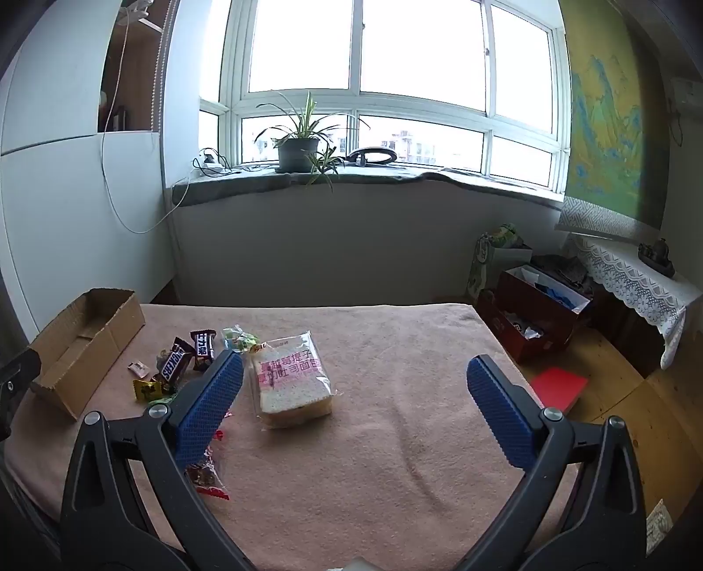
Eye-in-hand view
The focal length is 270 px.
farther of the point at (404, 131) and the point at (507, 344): The point at (404, 131)
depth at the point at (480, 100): 53.8 in
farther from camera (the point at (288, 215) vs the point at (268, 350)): The point at (288, 215)
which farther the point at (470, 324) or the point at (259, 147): The point at (259, 147)
